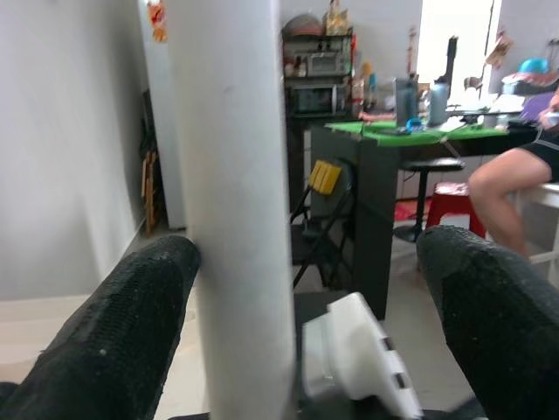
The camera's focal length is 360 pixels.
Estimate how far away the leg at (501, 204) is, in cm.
102.0
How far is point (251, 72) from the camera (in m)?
0.090
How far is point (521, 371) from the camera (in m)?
0.062
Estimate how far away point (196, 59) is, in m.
0.087
